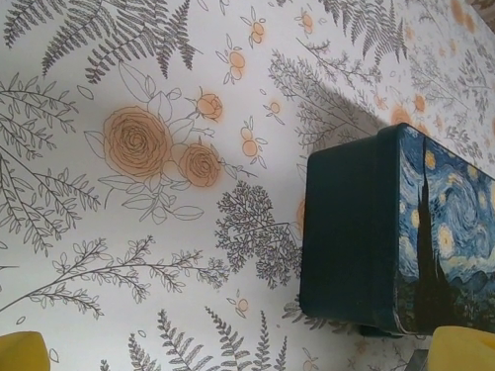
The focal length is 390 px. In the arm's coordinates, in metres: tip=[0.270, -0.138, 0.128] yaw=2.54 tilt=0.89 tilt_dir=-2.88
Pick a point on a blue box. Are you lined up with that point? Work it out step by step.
Blue box: at (405, 234)
Going straight down, the gripper lands at: (85, 314)
Offset right in the image ≈ 0.158 m
Offset up in the image ≈ 0.039 m
Image right, in the arm's axes = (cos(yaw), sin(yaw)) = (cos(2.54), sin(2.54)) = (-0.824, 0.566)
Image up, in the arm's axes = (-sin(yaw), cos(yaw)) = (-0.566, -0.824)
Move = offset right × image right + offset up × image up = 0.158 × (-0.824, 0.566) + 0.039 × (-0.566, -0.824) = (-0.152, 0.057) m
New position = tip + move = (0.270, -0.138) + (-0.152, 0.057) = (0.118, -0.081) m
Length of the move = √((-0.152)² + 0.057²) = 0.162 m
Lined up (within 0.02 m)? 0.162 ≥ 0.02, so no
